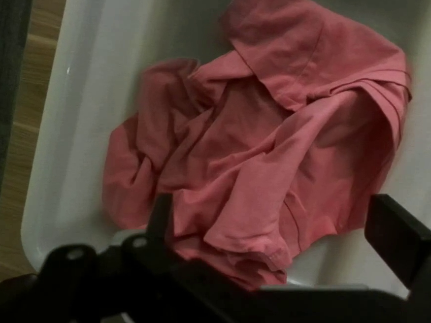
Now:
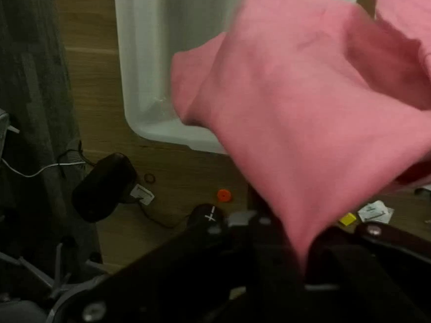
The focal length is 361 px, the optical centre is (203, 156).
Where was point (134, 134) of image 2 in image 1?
hidden
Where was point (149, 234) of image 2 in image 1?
out of view
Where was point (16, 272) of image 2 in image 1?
out of view
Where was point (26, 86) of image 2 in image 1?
out of view
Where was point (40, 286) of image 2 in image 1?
out of view
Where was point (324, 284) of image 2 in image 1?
on the gripper
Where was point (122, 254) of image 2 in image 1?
out of view
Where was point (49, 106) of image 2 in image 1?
out of view
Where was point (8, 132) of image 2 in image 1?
out of view
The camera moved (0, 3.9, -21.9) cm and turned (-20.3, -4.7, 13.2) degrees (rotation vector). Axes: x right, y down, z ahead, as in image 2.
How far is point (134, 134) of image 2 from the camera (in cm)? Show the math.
Same point in image 1: hidden, so can't triangulate
Depth ≈ 94.6 cm
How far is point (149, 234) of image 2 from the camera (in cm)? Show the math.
Same point in image 1: out of view, so can't triangulate
Depth ≈ 110.7 cm
